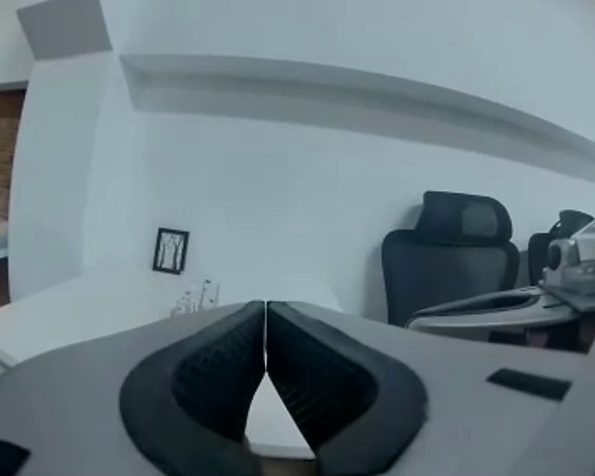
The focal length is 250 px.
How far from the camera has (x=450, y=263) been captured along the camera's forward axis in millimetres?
815

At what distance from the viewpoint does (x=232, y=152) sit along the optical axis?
0.804 meters

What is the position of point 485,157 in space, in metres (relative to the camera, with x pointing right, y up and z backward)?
(0.789, 0.292, -0.896)

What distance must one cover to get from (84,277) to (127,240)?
0.242 m

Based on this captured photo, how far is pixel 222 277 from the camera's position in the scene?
0.876 metres

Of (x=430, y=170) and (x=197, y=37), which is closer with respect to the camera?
(x=197, y=37)

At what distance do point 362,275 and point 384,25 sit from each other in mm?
856

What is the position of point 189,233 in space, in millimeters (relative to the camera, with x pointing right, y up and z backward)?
(-377, 5, -839)

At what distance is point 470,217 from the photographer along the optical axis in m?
0.791

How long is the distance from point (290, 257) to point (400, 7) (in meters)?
0.949

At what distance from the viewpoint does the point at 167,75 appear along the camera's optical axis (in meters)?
0.727

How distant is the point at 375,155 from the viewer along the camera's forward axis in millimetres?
853

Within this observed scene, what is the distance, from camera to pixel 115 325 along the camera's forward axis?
1.543 ft

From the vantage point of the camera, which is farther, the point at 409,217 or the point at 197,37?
the point at 409,217

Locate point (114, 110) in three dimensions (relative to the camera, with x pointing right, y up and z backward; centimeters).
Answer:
(-60.3, 39.7, -62.2)

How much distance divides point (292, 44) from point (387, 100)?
1.373 feet

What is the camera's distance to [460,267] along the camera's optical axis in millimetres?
814

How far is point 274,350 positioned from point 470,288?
36.98 inches

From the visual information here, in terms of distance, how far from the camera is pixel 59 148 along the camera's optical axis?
56.6 cm

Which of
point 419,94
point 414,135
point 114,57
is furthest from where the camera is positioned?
point 414,135

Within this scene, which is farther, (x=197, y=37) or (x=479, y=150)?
(x=479, y=150)

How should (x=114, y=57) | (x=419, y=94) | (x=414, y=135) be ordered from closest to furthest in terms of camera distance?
1. (x=114, y=57)
2. (x=419, y=94)
3. (x=414, y=135)

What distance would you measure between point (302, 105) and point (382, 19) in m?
0.404
